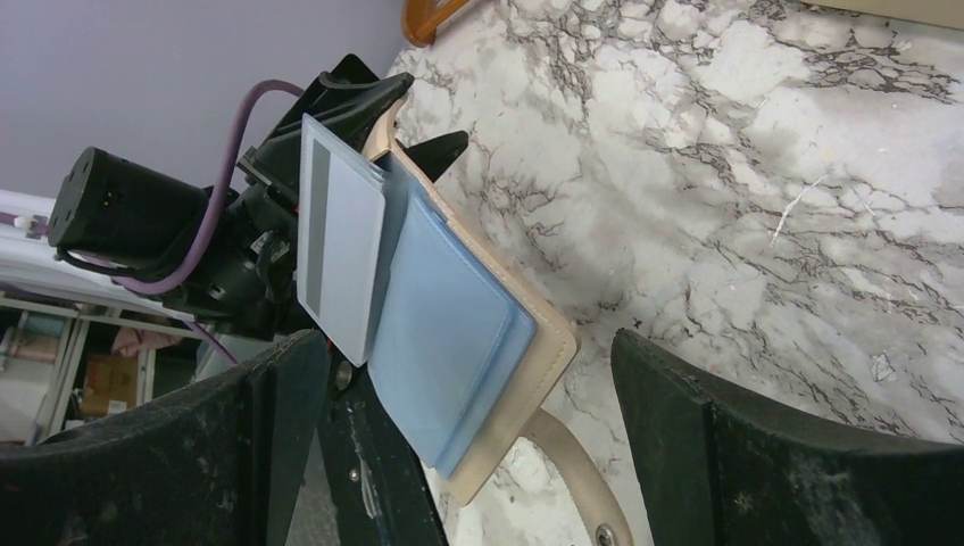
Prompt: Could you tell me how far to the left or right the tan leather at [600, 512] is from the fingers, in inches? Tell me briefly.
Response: Close to 1.7 in to the right.

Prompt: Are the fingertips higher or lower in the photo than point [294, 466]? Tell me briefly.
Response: The fingertips are higher in the photo.

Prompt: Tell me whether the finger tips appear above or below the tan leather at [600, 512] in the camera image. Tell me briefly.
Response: In the camera image, the finger tips are above the tan leather at [600, 512].

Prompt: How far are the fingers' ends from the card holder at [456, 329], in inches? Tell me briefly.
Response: 0.4 in, roughly.

